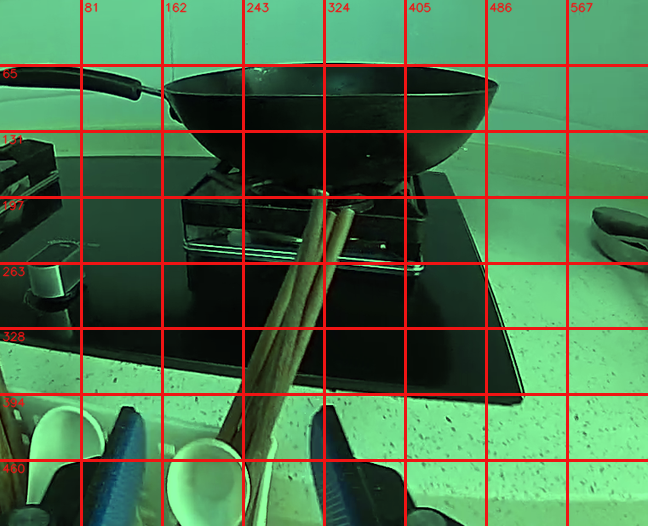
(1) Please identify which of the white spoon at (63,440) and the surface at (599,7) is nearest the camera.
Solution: Looks like the white spoon at (63,440).
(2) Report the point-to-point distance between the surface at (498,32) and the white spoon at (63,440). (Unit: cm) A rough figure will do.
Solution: I get 74 centimeters.
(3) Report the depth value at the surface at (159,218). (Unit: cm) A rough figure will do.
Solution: I'd say 53 centimeters.
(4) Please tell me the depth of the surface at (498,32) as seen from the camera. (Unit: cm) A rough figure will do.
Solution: I'd estimate 69 centimeters.
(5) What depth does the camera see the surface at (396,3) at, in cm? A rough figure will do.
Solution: Estimated at 68 centimeters.
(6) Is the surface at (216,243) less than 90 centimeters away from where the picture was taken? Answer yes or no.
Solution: yes
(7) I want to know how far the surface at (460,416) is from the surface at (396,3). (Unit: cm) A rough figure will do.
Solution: I get 60 centimeters.
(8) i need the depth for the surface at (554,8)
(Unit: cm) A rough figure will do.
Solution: 66 centimeters, roughly.
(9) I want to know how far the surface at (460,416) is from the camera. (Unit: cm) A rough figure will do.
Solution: I'd estimate 30 centimeters.
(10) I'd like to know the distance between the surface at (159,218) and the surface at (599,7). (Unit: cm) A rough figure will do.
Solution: roughly 70 centimeters
